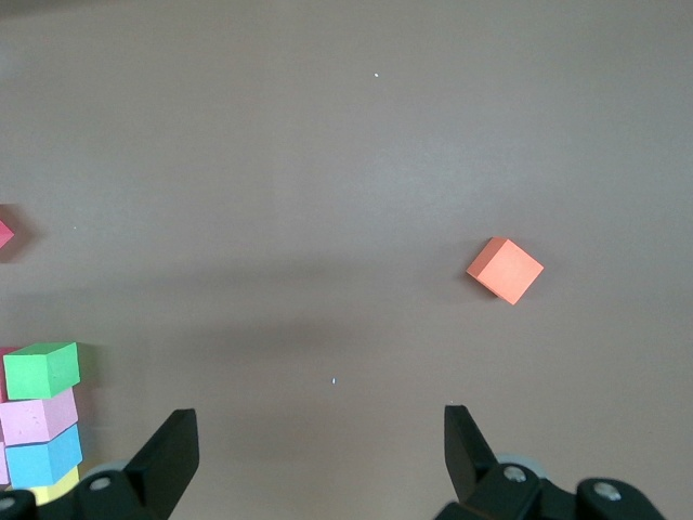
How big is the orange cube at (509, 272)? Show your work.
Actual span ≈ 7.3 cm
Opposite edges: (482, 251), (527, 286)
Span in the image = sqrt((527 - 482)^2 + (286 - 251)^2) = 57 px
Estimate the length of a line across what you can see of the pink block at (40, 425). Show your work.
Actual span ≈ 6.0 cm
Opposite edges: (35, 400), (44, 442)
Span in the image = sqrt((44 - 35)^2 + (442 - 400)^2) = 43 px
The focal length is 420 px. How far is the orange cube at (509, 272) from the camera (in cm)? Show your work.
Distance from the camera = focal length * actual span / span in the image = 420 * 7.3 / 57 = 53.8 cm
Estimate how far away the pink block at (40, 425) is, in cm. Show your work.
Distance from the camera = focal length * actual span / span in the image = 420 * 6.0 / 43 = 58.6 cm
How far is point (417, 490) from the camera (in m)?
0.62
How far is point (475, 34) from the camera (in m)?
0.55
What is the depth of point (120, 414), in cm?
62.4
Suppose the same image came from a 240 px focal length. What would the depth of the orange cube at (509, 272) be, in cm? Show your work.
Distance from the camera = focal length * actual span / span in the image = 240 * 7.3 / 57 = 30.7 cm
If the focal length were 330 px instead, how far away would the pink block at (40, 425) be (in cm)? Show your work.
Distance from the camera = focal length * actual span / span in the image = 330 * 6.0 / 43 = 46.0 cm
